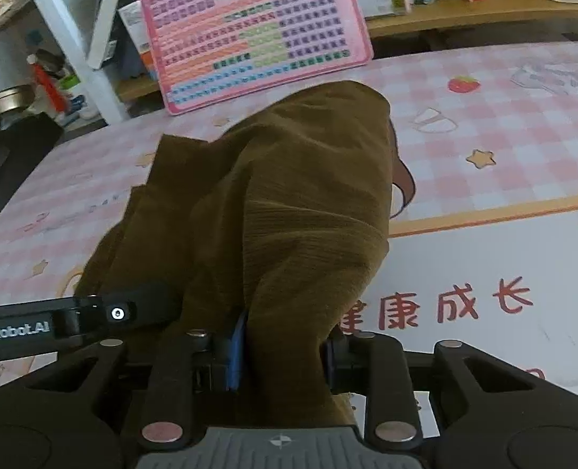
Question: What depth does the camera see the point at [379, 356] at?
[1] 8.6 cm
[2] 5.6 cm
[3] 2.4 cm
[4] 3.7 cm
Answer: 1

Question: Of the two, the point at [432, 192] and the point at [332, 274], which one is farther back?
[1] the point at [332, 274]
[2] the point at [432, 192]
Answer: 2

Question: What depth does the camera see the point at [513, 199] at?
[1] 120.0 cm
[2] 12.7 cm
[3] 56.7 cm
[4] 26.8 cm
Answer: 4

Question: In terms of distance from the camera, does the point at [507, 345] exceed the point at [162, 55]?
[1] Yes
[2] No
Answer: 2

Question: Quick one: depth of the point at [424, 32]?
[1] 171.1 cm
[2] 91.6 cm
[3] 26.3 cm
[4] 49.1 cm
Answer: 4

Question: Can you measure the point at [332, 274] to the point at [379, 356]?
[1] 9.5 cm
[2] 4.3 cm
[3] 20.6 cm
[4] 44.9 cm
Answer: 2

